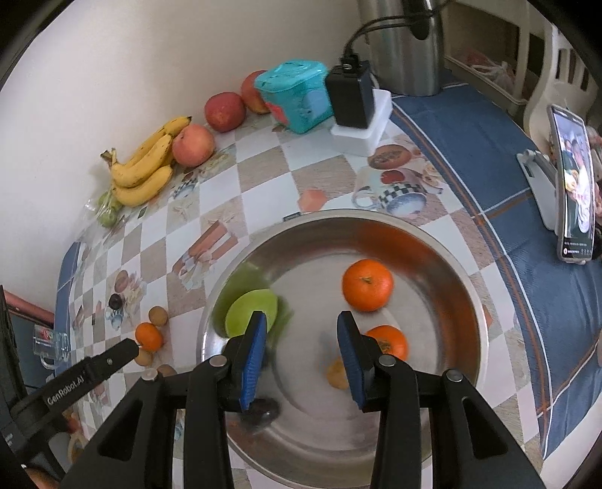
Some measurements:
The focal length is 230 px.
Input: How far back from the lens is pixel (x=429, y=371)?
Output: 5.8 inches
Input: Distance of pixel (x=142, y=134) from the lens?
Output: 14.2 inches
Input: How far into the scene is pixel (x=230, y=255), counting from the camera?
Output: 9.8 inches
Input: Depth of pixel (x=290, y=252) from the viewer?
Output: 8.2 inches
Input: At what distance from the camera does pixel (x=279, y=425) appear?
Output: 6.6 inches
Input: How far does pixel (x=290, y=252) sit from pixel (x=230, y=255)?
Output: 3.1 inches
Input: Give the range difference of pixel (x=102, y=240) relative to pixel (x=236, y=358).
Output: 12.3 inches
